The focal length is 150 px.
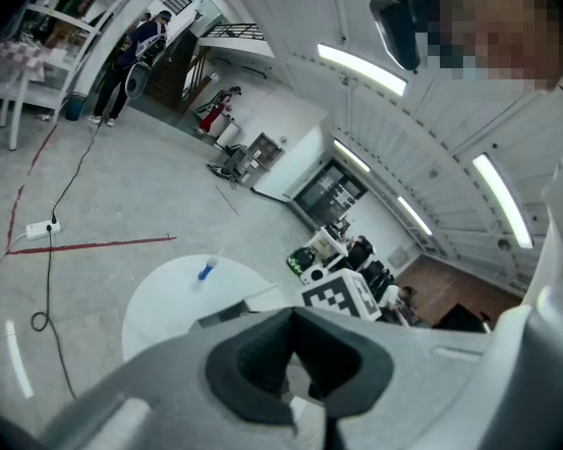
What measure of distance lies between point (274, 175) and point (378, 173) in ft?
9.28

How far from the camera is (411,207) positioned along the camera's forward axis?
344.4 centimetres

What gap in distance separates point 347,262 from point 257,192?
277.0 cm

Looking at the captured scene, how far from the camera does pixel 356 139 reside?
3.65 m

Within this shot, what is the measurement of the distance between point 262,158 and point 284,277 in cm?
295.9

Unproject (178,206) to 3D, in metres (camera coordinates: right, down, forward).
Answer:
(-1.151, -0.222, 1.548)

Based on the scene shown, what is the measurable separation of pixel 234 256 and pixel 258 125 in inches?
143.44

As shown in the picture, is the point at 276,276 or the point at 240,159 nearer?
the point at 276,276

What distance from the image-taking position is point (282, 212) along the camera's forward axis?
4.53m

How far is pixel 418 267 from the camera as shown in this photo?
13.142ft

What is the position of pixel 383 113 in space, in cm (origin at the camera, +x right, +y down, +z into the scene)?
(175.2, -198.9, 207.0)

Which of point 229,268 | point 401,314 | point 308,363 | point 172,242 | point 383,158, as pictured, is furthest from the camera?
point 383,158

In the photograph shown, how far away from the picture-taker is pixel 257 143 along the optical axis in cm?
372.8

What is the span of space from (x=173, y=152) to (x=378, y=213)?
557.6 centimetres

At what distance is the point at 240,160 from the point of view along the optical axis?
3.72 meters

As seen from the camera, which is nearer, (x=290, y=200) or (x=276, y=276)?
(x=276, y=276)

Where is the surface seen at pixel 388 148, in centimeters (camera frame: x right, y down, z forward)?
(239.3, -178.1, 287.0)

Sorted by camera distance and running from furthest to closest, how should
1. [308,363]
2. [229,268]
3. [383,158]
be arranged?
1. [383,158]
2. [229,268]
3. [308,363]

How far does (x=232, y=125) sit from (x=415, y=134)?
13.501ft

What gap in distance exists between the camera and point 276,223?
11.453 ft

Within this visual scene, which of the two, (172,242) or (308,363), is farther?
(172,242)

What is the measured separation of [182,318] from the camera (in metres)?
0.27

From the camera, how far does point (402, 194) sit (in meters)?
3.51
